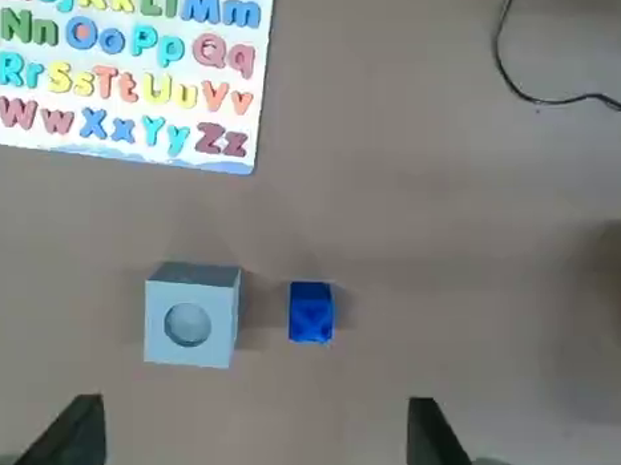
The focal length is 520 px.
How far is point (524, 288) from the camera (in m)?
0.602
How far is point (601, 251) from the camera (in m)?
0.592
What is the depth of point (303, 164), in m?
0.578
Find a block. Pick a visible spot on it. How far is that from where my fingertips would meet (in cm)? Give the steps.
Where the fingertips would meet: at (259, 404), depth ≈ 15.6 cm
Block: at (192, 299), depth ≈ 53.3 cm
Forward = object depth - fingertip depth = 53.3 - 15.6 = 37.7 cm
Right of the fingertips ≈ -9.0 cm
Down from the fingertips ≈ 1.4 cm
Distance = √(forward² + right² + down²) = √(37.7² + (-9.0)² + 1.4²) = 38.8 cm
